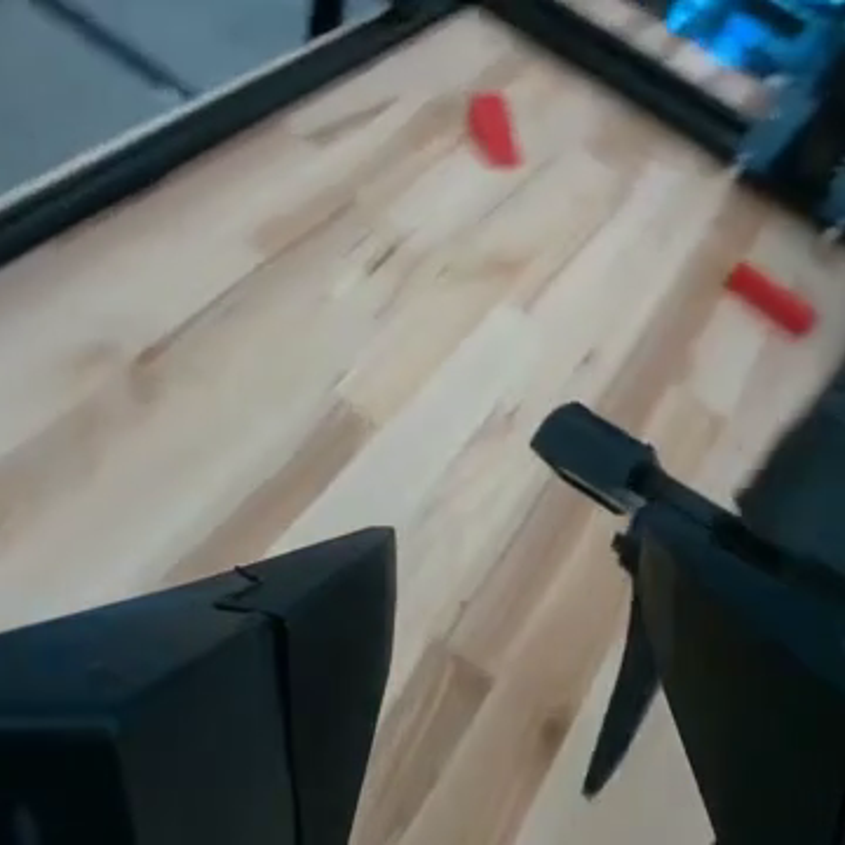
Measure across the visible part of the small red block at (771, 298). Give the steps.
Actual size ≈ 7.5 cm
Endpoints: (734, 273), (812, 325)
Apparent size = √((812 − 734)² + (325 − 273)²) = 94 px
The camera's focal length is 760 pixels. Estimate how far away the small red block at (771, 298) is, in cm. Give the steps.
Distance = focal length × actual size / apparent size = 760 × 7.5 / 94 = 60.6 cm
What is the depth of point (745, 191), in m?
0.71
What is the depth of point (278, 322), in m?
0.47
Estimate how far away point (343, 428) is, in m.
0.44
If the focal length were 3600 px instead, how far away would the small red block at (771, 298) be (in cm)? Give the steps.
Distance = focal length × actual size / apparent size = 3600 × 7.5 / 94 = 287.2 cm
